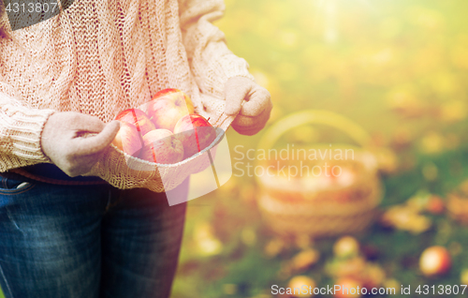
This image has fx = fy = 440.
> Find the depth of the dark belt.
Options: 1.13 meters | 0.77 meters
0.77 meters
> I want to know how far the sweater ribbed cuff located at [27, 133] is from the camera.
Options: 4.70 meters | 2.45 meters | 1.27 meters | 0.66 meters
0.66 meters
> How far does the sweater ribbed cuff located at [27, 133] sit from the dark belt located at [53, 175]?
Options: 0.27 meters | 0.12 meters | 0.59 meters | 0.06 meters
0.12 meters
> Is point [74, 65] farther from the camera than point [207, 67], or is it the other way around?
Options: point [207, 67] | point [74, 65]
point [207, 67]
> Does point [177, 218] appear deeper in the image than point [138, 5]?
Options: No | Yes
Yes
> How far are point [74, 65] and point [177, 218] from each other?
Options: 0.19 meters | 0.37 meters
0.37 meters
